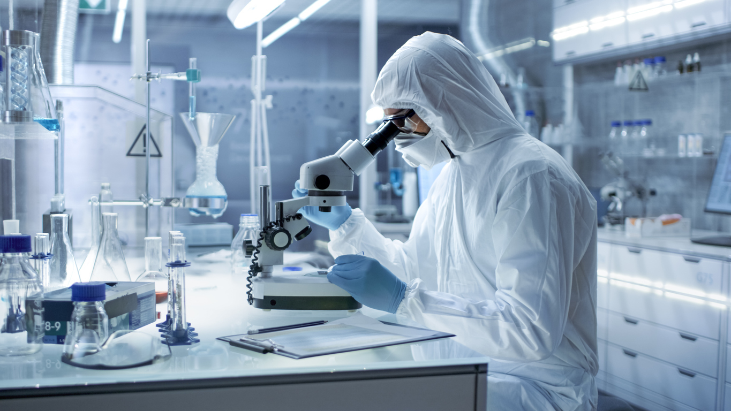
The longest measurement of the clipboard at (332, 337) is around 30.7 cm.
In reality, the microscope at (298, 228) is 20.8 cm wide.
